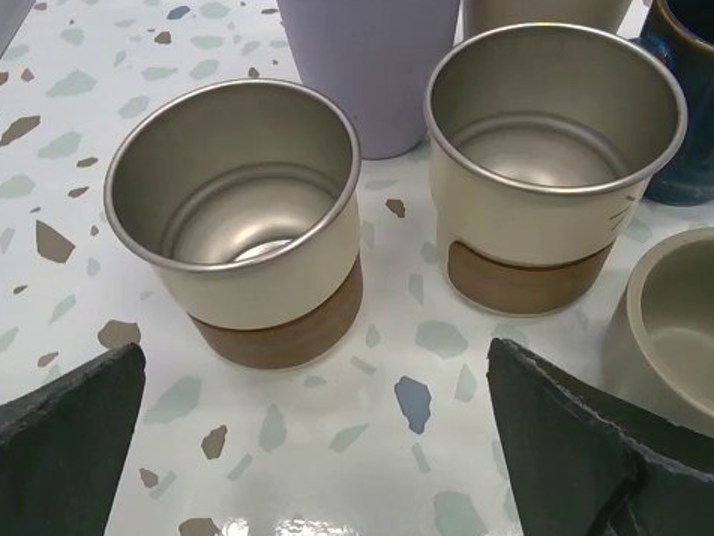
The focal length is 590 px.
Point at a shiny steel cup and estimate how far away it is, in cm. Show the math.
Pixel: (228, 189)
Opposite edges: (231, 81), (234, 361)
Size in the image = sqrt((234 - 231)^2 + (361 - 81)^2) = 280 px
Physical size ≈ 9.8 cm
Distance = focal length * physical size / size in the image = 590 * 9.8 / 280 = 20.6 cm
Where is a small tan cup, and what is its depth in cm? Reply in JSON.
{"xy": [711, 343], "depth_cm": 20.4}
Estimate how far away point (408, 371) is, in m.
0.220
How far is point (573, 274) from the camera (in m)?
0.199
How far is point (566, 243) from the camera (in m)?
0.180
